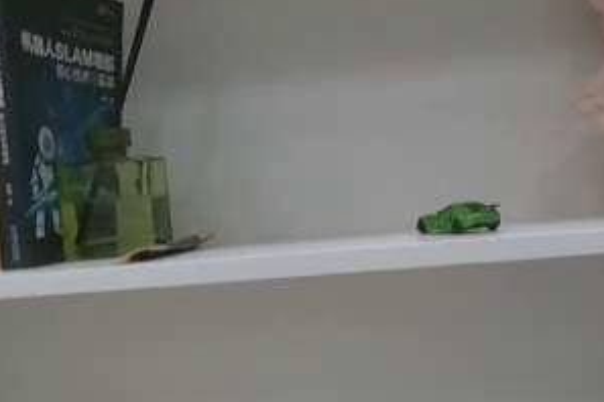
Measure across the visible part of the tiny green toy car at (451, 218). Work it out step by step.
True size ≈ 7.1 cm
Edge pixels: (417, 223), (499, 213)
Apparent size = √((499 - 417)² + (223 - 213)²) = 83 px
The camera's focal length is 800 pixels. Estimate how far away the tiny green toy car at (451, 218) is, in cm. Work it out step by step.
Distance = focal length · true size / apparent size = 800 · 7.1 / 83 = 68.4 cm
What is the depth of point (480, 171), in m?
0.81
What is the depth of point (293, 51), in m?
0.82
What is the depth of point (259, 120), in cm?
82.9
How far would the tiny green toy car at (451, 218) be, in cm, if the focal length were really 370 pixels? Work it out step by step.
Distance = focal length · true size / apparent size = 370 · 7.1 / 83 = 31.7 cm
